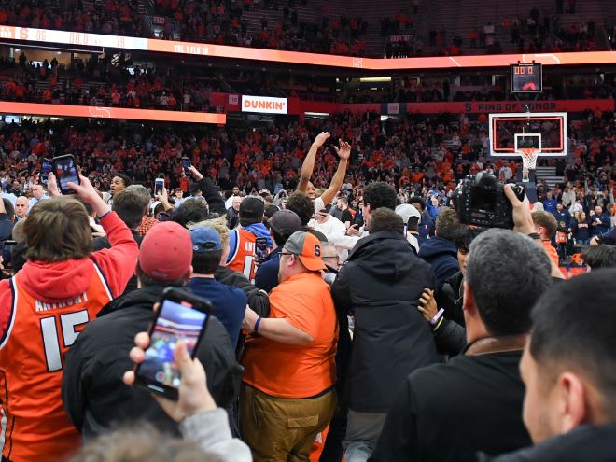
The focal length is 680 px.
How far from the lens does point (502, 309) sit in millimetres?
2152

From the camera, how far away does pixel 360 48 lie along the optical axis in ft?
113

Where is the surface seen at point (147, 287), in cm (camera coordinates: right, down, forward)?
(-60, 21, 253)

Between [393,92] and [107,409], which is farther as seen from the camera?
[393,92]

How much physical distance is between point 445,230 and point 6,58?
28.5m

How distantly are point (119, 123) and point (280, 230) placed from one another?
27698mm

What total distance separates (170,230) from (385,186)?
2528mm

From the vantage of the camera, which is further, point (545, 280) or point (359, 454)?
point (359, 454)

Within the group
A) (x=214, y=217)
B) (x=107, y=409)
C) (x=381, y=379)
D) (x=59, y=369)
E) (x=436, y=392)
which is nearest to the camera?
(x=436, y=392)

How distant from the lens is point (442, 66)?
32250mm

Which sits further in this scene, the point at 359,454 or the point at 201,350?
the point at 359,454

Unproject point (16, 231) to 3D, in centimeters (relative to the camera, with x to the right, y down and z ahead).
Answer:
(-187, 1, 437)

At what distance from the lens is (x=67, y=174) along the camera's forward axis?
4.00 metres

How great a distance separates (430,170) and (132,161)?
12.1 metres

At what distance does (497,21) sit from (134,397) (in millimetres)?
36801

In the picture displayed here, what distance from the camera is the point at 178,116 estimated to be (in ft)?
94.6

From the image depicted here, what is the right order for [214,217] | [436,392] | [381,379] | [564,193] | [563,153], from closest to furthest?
[436,392] < [381,379] < [214,217] < [563,153] < [564,193]

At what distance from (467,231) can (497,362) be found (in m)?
2.07

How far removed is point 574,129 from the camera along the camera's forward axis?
1173 inches

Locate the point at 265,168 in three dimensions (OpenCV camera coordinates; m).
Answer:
(-1.75, -2.58, 28.09)

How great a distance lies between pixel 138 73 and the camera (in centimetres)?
3092

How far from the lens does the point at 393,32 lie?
36156mm

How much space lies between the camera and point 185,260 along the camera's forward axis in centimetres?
256
